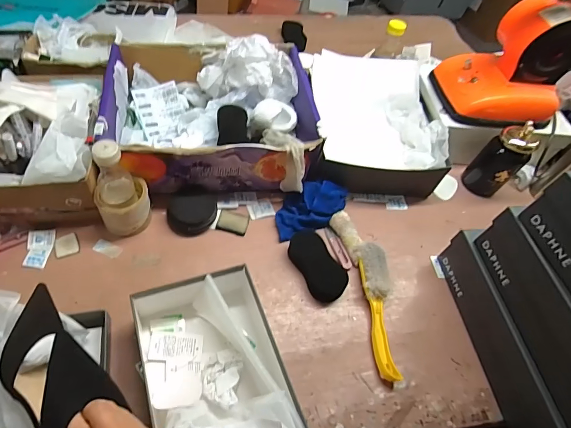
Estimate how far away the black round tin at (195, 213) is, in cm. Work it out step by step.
Edges: (166, 213), (217, 213)
Actual span parallel to the image plane: about 9.7 cm
Span in the image = 217 - 166 = 51 px
Focal length: about 370 px
Distance = focal length * actual span / span in the image = 370 * 9.7 / 51 = 70.4 cm
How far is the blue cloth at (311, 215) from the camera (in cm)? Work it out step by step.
Edges: (274, 219), (347, 193)
Actual span parallel to the image plane: about 15.3 cm
Span in the image = sqrt((347 - 274)^2 + (219 - 193)^2) = 77 px
Distance = focal length * actual span / span in the image = 370 * 15.3 / 77 = 73.5 cm
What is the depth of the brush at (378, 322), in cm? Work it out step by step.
Edges: (368, 243), (393, 384)
Actual span parallel to the image plane: about 24.0 cm
Span in the image = sqrt((393 - 368)^2 + (384 - 243)^2) = 143 px
Distance = focal length * actual span / span in the image = 370 * 24.0 / 143 = 62.1 cm
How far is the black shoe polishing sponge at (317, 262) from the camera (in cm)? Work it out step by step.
Edges: (292, 236), (340, 296)
Actual span parallel to the image plane: about 13.7 cm
Span in the image = sqrt((340 - 292)^2 + (296 - 236)^2) = 77 px
Distance = focal length * actual span / span in the image = 370 * 13.7 / 77 = 65.8 cm
